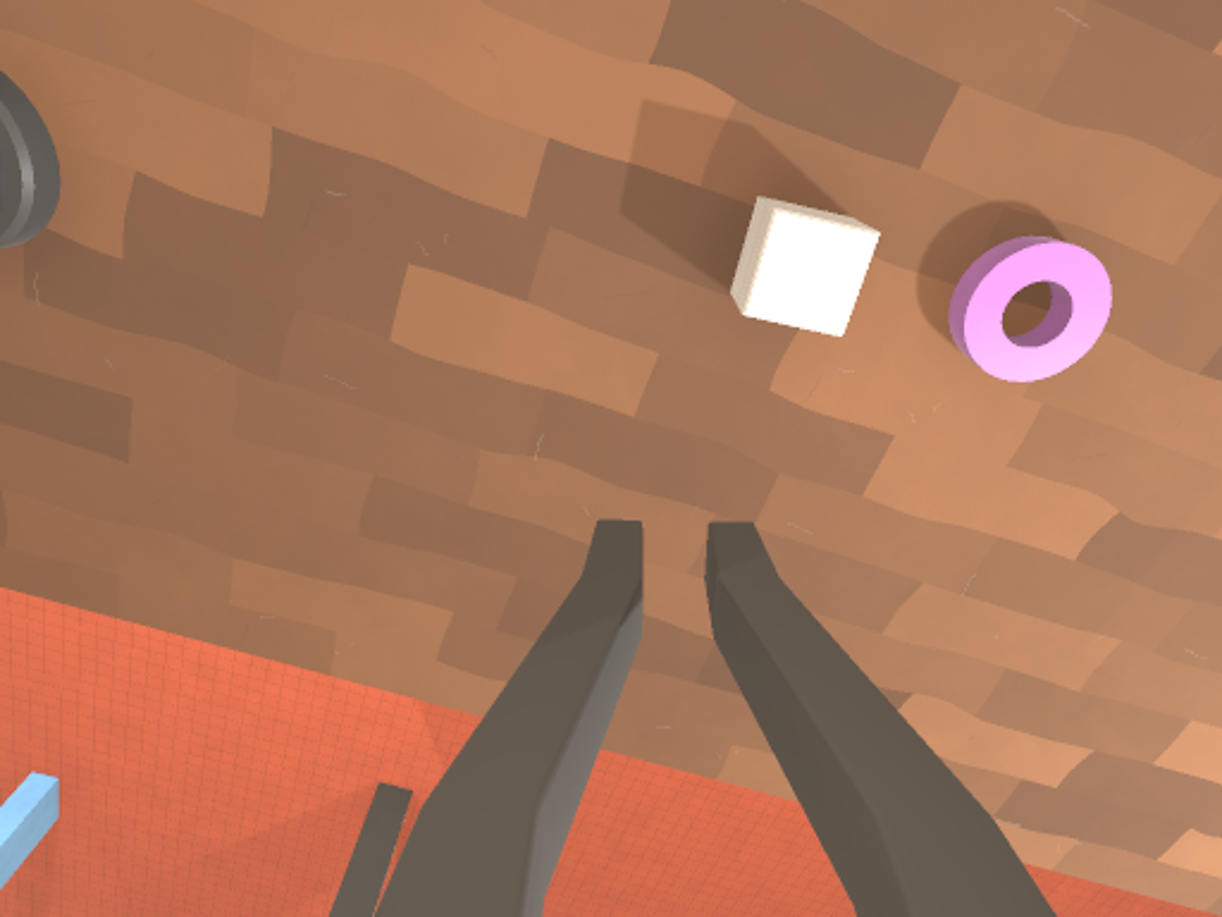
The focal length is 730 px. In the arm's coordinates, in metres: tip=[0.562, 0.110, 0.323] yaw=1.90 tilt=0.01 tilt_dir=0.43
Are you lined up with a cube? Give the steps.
Cube: pixel (803, 266)
Spot straight below the gripper: (651, 302)
Error right in the picture ≈ 0.062 m
Error up in the picture ≈ 0.027 m
Picture right, in the arm's axes = (cos(yaw), sin(yaw)) = (cos(1.90), sin(1.90)) = (-0.323, 0.946)
Picture up, in the arm's axes = (-sin(yaw), cos(yaw)) = (-0.946, -0.323)
Move = error right × picture right + error up × picture up = 0.062 × (-0.323, 0.946) + 0.027 × (-0.946, -0.323) = (-0.046, 0.050) m
New position = tip + move = (0.562, 0.110) + (-0.046, 0.050) = (0.516, 0.160) m
Distance to move = √((-0.046)² + 0.050²) = 0.068 m
Lined up (within 0.02 m)? 0.068 ≥ 0.02, so no
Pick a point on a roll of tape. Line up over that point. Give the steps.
Roll of tape: pixel (1060, 323)
Spot straight below the gripper: (651, 302)
Error right in the picture ≈ 0.195 m
Error up in the picture ≈ -0.004 m
Picture right, in the arm's axes = (cos(yaw), sin(yaw)) = (cos(1.90), sin(1.90)) = (-0.323, 0.946)
Picture up, in the arm's axes = (-sin(yaw), cos(yaw)) = (-0.946, -0.323)
Move = error right × picture right + error up × picture up = 0.195 × (-0.323, 0.946) + (-0.004) × (-0.946, -0.323) = (-0.059, 0.186) m
New position = tip + move = (0.562, 0.110) + (-0.059, 0.186) = (0.503, 0.296) m
Distance to move = √((-0.059)² + 0.186²) = 0.195 m
Lined up already (within 0.02 m)? 0.195 ≥ 0.02, so no
